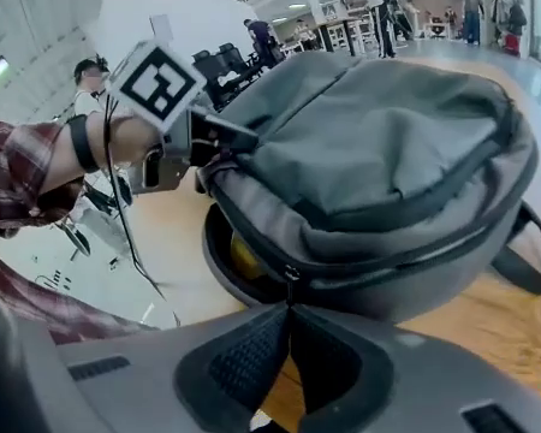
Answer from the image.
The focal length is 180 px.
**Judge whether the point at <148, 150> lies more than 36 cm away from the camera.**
no

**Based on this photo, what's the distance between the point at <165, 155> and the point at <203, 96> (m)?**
1.754 m

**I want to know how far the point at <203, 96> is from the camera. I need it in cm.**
149.2 cm

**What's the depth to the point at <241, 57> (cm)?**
319.7 cm

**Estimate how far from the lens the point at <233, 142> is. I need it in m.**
0.239 m

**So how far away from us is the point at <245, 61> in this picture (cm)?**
324.6 cm

